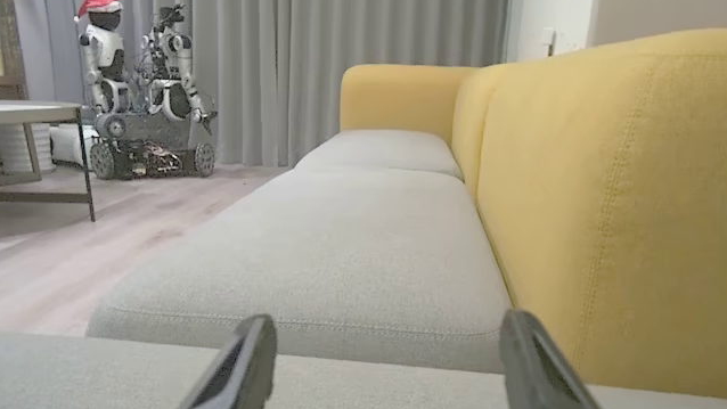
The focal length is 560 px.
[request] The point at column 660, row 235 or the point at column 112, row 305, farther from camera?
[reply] the point at column 112, row 305
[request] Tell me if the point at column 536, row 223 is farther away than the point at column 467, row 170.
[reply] nope
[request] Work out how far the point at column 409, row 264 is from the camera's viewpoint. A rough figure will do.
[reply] 79 centimeters
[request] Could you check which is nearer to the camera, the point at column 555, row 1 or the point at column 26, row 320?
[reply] the point at column 26, row 320
